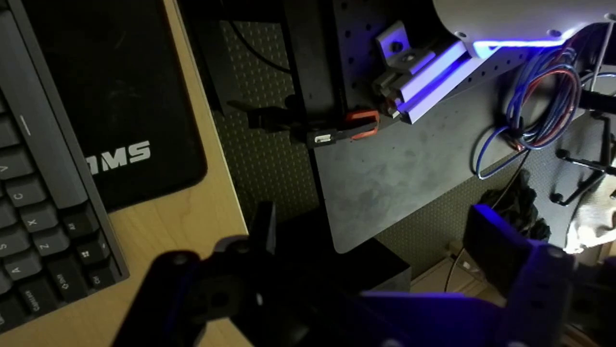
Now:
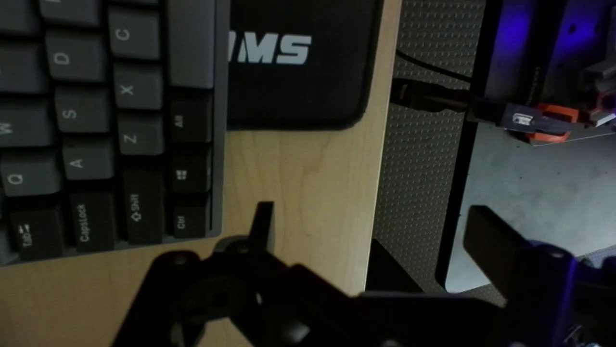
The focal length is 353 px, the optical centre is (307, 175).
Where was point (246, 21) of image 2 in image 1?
[99, 147]
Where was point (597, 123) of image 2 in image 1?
[393, 116]
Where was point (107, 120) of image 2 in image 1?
[26, 241]
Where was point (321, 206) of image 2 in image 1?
[202, 233]
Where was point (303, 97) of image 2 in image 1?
[159, 175]
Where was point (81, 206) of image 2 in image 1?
[27, 292]
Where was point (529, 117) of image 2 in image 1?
[328, 135]
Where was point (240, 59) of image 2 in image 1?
[105, 169]
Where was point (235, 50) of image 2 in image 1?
[99, 165]
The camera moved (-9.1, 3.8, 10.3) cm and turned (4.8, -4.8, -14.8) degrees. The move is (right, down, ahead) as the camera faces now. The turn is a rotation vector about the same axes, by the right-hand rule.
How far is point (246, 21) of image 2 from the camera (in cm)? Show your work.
In image 1: (99, 147)
Lens distortion: small
Corrected for the turn = (99, 147) rotated by (-4.8, 4.8, 14.8) degrees = (148, 131)
Shift in y = 131 - 21 = 110 px
Pixels from centre = 131 - 175 = -44 px
Depth = (focal length · move down - pixels from centre · move ahead) / shift = (353 · 3.8 - (-44) · 10.3) / 110 = (1341.4 - (-453.2)) / 110 = 1794.6 / 110 = 16.3 cm
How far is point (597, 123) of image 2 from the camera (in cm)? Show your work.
In image 1: (393, 116)
Lens distortion: small
Corrected for the turn = (393, 116) rotated by (-4.8, 4.8, 14.8) degrees = (433, 173)
Shift in x = 433 - 597 = -164 px
Pixels from centre = 433 - 307 = 126 px
Depth = (focal length · move right - pixels from centre · move ahead) / shift = (353 · (-9.1) - 126 · 10.3) / (-164) = (-3212.3 - 1297.8) / (-164) = -4510.1 / (-164) = 27.5 cm
